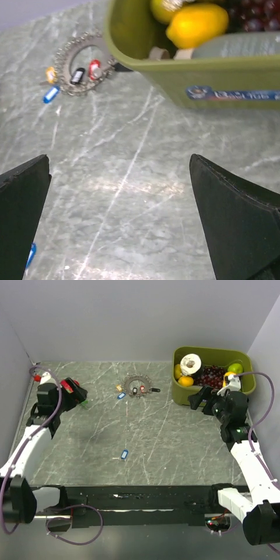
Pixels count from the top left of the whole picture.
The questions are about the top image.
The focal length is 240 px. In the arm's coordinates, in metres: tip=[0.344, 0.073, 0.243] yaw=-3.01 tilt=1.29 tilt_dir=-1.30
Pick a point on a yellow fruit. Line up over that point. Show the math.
Yellow fruit: at (197, 22)
Spot straight below the gripper: (198, 199)
Error right in the picture ≈ 0.041 m
Error up in the picture ≈ 0.220 m
Picture right, in the arm's axes = (cos(yaw), sin(yaw)) = (cos(-3.01), sin(-3.01)) = (-0.991, -0.131)
Picture up, in the arm's axes = (-sin(yaw), cos(yaw)) = (0.131, -0.991)
Move = error right × picture right + error up × picture up = 0.041 × (-0.991, -0.131) + 0.220 × (0.131, -0.991) = (-0.012, -0.223) m
Goal = tip + move = (0.344, 0.073) + (-0.012, -0.223) = (0.332, -0.150) m
Length of the move = √((-0.012)² + (-0.223)²) = 0.223 m
Already lined up (within 0.02 m)? 0.223 ≥ 0.02, so no
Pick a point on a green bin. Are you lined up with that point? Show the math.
Green bin: at (135, 31)
Spot straight below the gripper: (198, 199)
Error right in the picture ≈ -0.039 m
Error up in the picture ≈ 0.214 m
Picture right, in the arm's axes = (cos(yaw), sin(yaw)) = (cos(-3.01), sin(-3.01)) = (-0.991, -0.131)
Picture up, in the arm's axes = (-sin(yaw), cos(yaw)) = (0.131, -0.991)
Move = error right × picture right + error up × picture up = -0.039 × (-0.991, -0.131) + 0.214 × (0.131, -0.991) = (0.067, -0.207) m
Goal = tip + move = (0.344, 0.073) + (0.067, -0.207) = (0.411, -0.134) m
Length of the move = √(0.067² + (-0.207)²) = 0.218 m
Lined up (within 0.02 m)? 0.218 ≥ 0.02, so no
